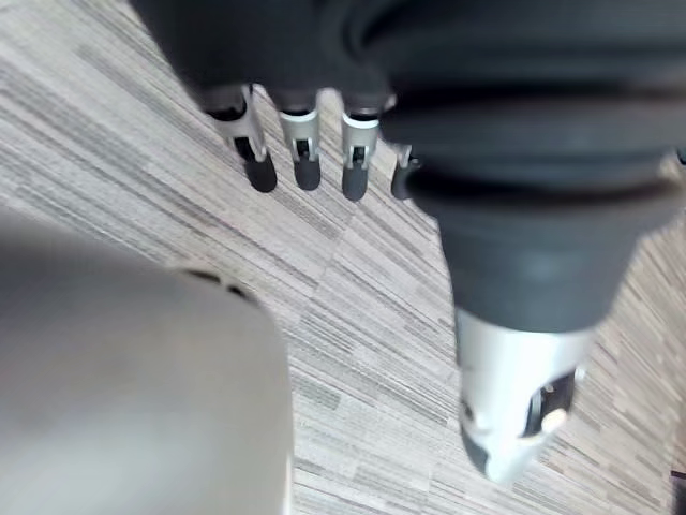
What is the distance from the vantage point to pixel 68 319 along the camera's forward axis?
0.12 metres

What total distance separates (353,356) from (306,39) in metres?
0.56

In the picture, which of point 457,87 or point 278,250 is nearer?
point 457,87

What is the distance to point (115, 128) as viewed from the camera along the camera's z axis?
452 millimetres

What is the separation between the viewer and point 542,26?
2.39 inches

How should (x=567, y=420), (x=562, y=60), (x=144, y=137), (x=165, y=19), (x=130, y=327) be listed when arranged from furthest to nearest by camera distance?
(x=567, y=420)
(x=144, y=137)
(x=130, y=327)
(x=165, y=19)
(x=562, y=60)

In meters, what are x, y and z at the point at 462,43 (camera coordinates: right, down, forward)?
(0.023, -0.047, 0.069)

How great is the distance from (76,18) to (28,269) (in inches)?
21.18

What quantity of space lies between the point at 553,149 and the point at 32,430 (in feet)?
0.55

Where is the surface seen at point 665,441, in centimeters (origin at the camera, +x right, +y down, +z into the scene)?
(113.6, 62.9, 115.7)

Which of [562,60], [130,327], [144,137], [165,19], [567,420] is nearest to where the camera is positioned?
[562,60]

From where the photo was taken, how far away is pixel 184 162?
1.598ft

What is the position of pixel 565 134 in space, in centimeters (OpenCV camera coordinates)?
(4.5, -2.8, 6.9)

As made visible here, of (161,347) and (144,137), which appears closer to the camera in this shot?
(161,347)

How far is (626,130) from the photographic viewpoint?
0.07 m

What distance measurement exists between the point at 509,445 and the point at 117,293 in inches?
6.92

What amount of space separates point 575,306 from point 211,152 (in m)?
0.53

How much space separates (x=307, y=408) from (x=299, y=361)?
0.257 ft

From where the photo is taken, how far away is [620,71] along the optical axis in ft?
0.21

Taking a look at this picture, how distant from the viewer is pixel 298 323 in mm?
550

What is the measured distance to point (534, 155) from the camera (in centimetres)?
7.4

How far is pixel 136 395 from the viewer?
12.0cm

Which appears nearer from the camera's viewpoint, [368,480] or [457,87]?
[457,87]
